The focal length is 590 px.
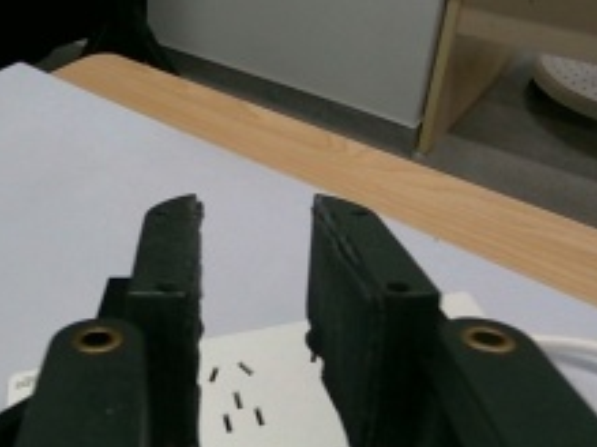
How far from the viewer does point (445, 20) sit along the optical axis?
1342 millimetres

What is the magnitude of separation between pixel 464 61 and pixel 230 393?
4.684 feet

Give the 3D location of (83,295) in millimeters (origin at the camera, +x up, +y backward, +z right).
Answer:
(-39, -304, -115)

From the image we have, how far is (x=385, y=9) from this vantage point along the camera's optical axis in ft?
4.549

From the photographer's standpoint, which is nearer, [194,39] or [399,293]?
[399,293]

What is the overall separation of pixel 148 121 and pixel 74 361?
405 mm

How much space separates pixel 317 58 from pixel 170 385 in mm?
1518

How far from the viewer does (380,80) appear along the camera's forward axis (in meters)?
1.487

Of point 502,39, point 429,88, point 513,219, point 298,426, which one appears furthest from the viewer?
point 429,88

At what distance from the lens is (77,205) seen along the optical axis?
1.191ft

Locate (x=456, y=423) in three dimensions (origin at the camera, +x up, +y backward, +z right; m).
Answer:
(-0.021, -0.067, 0.016)

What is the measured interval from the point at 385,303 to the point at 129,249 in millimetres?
283

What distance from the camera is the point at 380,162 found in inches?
18.00

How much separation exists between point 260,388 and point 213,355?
2.5cm

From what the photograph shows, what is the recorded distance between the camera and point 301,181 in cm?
43.0

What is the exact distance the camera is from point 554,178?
58.96 inches

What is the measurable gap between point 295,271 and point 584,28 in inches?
46.02

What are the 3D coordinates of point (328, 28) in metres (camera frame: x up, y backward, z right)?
(0.479, -1.472, 0.070)

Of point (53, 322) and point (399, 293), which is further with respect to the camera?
point (53, 322)

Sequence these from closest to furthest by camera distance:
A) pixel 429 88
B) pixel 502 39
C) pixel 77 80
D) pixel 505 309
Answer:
pixel 505 309, pixel 77 80, pixel 502 39, pixel 429 88

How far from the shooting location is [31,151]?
0.406 m

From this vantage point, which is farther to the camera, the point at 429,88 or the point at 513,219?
the point at 429,88

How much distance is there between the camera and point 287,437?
0.746 ft
